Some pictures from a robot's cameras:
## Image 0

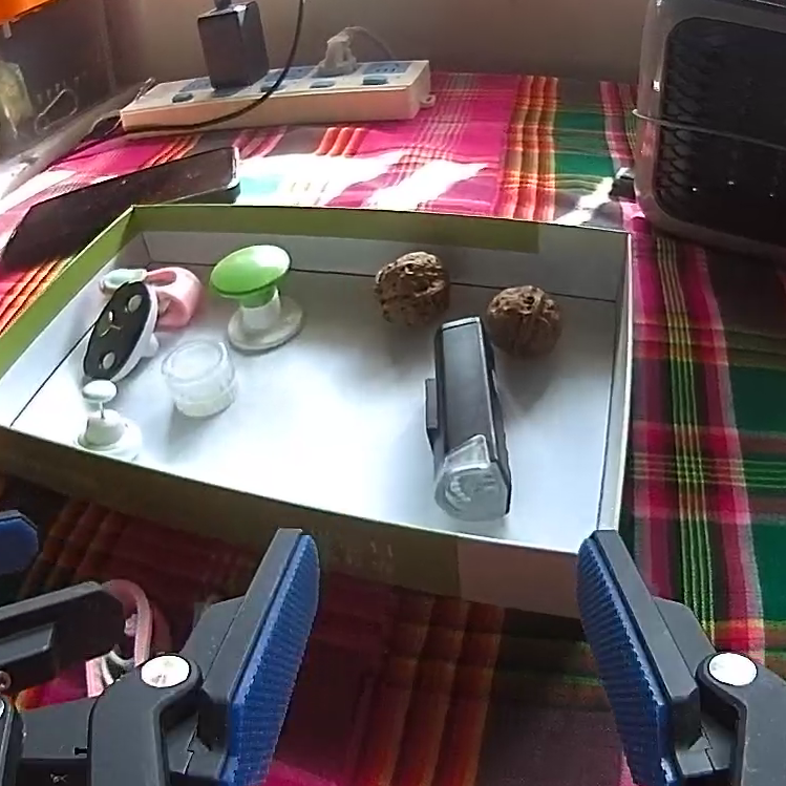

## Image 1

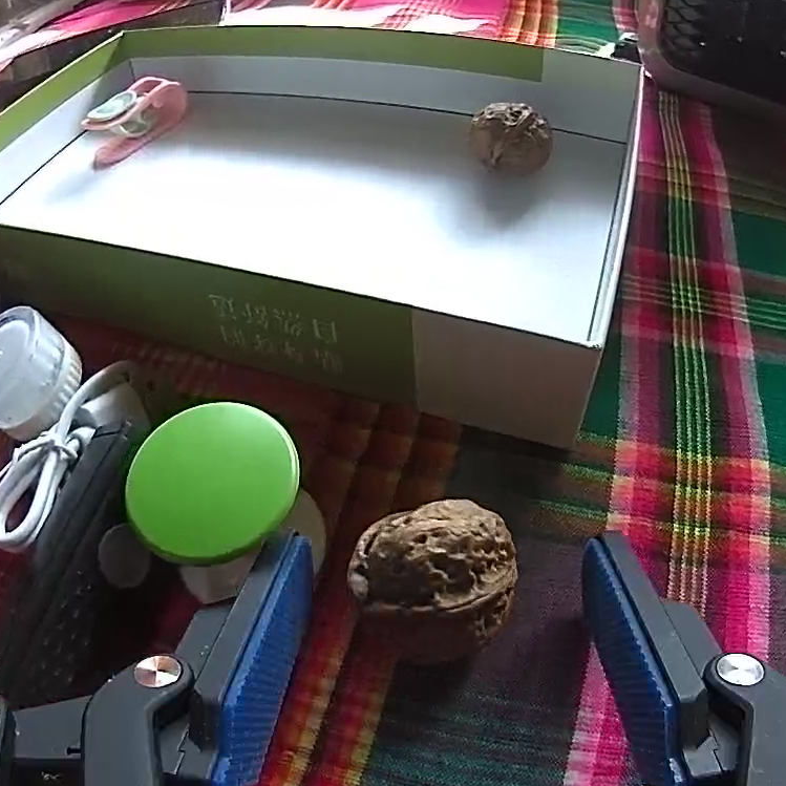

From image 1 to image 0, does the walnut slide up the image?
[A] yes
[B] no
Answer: [A] yes
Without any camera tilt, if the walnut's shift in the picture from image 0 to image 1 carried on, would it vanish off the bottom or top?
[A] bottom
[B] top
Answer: [A] bottom
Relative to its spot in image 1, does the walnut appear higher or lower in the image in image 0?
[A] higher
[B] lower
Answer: [A] higher
